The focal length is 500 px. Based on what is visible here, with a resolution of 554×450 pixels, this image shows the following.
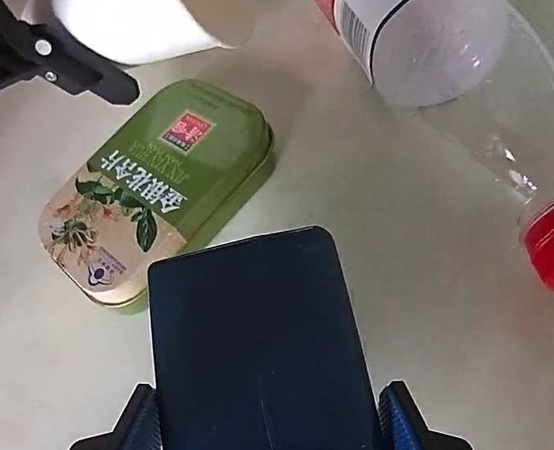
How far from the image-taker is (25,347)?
176mm

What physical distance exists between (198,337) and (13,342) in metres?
0.113

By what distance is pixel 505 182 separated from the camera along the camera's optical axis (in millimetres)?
173

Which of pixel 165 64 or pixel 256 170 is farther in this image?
pixel 165 64

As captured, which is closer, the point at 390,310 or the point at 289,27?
the point at 390,310

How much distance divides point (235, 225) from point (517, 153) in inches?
4.51

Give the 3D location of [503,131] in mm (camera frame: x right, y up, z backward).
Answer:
(92, 40, -185)

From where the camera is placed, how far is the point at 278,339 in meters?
0.109

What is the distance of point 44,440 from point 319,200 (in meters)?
0.137

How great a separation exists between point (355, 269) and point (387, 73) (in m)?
0.072

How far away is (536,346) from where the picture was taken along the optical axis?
142 mm

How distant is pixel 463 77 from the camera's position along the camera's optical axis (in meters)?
0.185

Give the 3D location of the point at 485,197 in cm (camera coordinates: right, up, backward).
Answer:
(7.7, 1.1, -17.2)

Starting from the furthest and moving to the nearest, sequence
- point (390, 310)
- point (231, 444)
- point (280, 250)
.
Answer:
1. point (390, 310)
2. point (280, 250)
3. point (231, 444)

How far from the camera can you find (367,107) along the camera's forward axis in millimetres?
203

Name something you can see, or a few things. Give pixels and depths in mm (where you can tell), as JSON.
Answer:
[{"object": "dark blue box", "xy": [272, 435], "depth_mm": 99}, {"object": "green tin", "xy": [159, 196], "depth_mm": 171}, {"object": "clear water bottle", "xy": [434, 47]}]

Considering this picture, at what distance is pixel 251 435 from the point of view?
0.327 ft

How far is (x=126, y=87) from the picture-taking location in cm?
18.9
